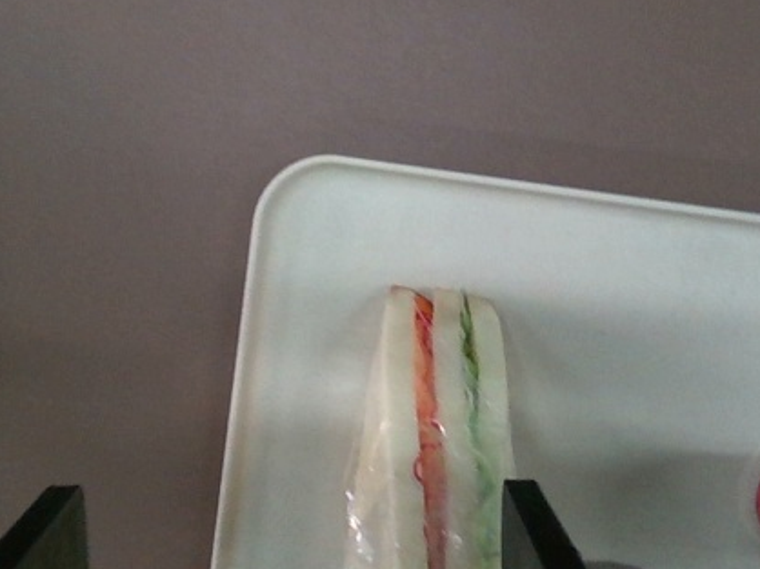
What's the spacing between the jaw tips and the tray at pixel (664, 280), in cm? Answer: 20.4 centimetres
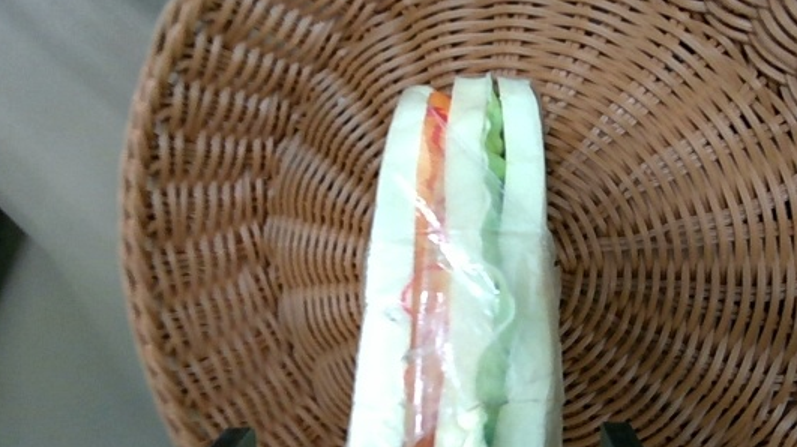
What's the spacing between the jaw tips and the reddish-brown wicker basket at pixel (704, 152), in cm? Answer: 12.4 centimetres
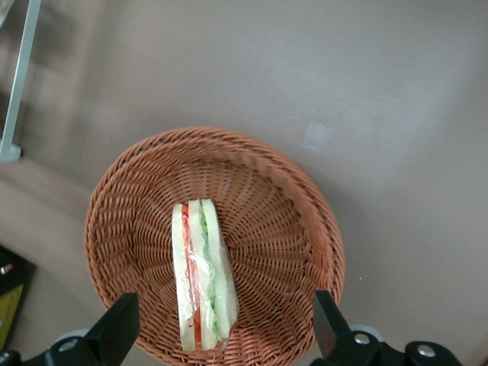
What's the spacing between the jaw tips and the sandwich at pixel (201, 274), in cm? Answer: 13.3 centimetres
